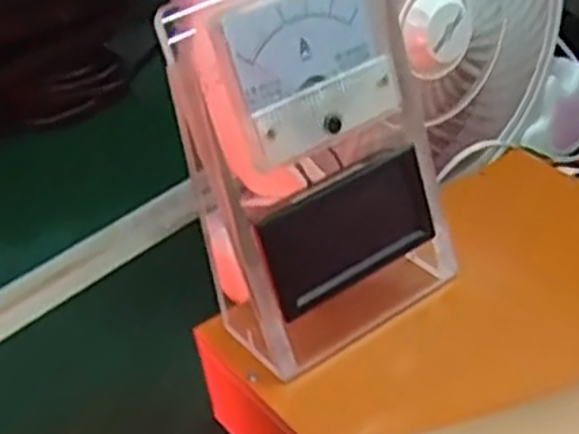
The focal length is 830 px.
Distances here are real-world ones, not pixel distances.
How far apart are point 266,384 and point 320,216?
7.7 centimetres

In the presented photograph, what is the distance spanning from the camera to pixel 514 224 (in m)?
0.427

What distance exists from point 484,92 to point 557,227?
0.081m

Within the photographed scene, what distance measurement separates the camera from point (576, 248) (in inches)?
16.15

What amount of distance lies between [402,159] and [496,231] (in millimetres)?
122

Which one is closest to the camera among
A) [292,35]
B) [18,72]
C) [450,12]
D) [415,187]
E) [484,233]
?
[292,35]

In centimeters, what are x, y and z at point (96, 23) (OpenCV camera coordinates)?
(-14.9, -14.9, 64.9)

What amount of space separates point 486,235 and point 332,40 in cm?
18.0

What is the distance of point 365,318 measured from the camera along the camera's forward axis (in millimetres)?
365

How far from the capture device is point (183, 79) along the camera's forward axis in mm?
278

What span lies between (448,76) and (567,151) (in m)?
0.121

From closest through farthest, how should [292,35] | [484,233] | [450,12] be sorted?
[292,35] < [450,12] < [484,233]

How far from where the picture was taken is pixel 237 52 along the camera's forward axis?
0.920 ft

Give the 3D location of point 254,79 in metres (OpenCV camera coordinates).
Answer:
(-0.012, -0.047, 0.285)

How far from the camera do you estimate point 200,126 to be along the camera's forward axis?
0.940ft

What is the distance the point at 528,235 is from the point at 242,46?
0.693ft

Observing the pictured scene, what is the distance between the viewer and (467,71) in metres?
0.426

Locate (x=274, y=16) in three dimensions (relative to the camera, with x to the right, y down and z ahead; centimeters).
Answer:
(-0.5, -6.8, 28.5)

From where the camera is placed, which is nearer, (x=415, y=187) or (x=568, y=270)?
(x=415, y=187)

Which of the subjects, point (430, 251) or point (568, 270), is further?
point (568, 270)

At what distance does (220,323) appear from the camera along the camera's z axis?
1.137 feet

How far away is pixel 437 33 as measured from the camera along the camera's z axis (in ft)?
1.302

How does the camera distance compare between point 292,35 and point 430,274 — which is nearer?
point 292,35
